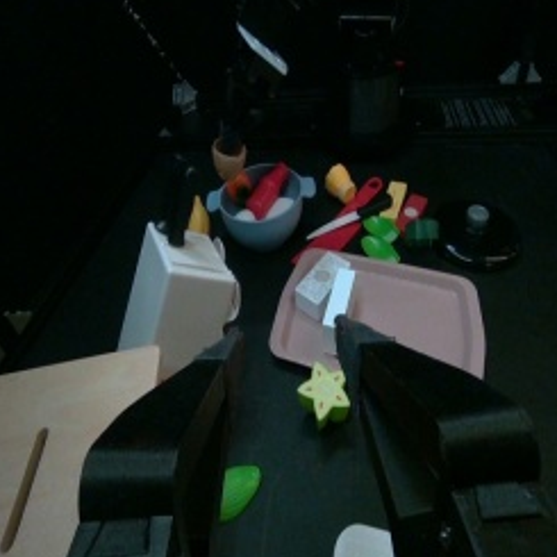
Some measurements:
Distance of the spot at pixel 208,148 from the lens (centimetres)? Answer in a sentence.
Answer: The spot at pixel 208,148 appears at a camera distance of 80.8 cm.
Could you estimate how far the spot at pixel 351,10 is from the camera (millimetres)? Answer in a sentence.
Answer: From the lens, the spot at pixel 351,10 is about 641 mm away.
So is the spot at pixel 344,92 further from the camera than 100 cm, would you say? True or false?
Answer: False
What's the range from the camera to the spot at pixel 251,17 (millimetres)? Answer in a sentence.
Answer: The spot at pixel 251,17 is at a depth of 423 mm.
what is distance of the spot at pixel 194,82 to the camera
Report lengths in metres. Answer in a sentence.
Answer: The spot at pixel 194,82 has a depth from the camera of 0.911 m.
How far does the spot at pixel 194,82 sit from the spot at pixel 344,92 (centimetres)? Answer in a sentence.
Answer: The segment joining the spot at pixel 344,92 and the spot at pixel 194,82 has a length of 42.1 cm.
